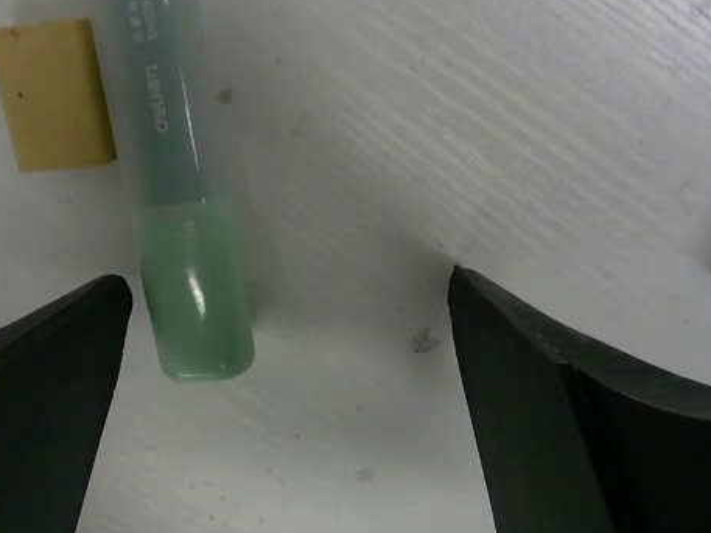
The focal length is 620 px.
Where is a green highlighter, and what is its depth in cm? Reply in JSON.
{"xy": [167, 142], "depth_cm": 13.7}
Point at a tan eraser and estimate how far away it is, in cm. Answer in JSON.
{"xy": [50, 94], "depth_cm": 13.4}
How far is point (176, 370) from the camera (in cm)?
14.8
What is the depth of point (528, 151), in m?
0.138
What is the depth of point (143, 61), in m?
0.133
